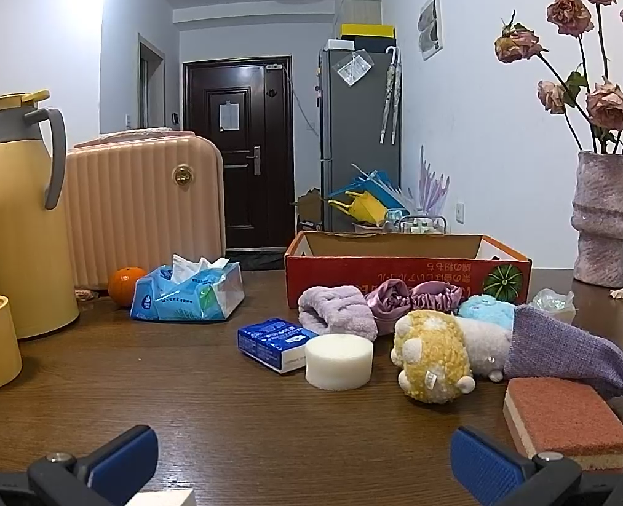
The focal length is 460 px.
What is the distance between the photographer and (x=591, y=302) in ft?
2.038

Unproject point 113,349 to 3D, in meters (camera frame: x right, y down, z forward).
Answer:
(-0.219, 0.102, 0.467)

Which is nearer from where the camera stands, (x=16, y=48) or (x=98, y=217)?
(x=98, y=217)

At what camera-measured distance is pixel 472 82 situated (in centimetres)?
183.9

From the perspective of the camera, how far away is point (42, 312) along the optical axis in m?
0.501

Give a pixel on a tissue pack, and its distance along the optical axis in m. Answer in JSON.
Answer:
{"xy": [189, 294], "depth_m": 0.550}

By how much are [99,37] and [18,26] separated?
698mm

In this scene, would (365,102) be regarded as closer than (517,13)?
No

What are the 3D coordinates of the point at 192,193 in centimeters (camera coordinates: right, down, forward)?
(-17.3, -8.9, 66.0)

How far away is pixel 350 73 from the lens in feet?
10.162

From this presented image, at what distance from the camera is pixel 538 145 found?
4.393ft

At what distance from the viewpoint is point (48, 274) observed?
508mm

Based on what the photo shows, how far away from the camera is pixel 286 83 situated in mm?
4710

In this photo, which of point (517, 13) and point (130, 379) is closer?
point (130, 379)

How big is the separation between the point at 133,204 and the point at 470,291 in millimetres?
495

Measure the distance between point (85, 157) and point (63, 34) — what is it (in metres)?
2.609

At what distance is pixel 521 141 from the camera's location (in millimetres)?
1457

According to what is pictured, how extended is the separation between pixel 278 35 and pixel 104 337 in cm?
474.5
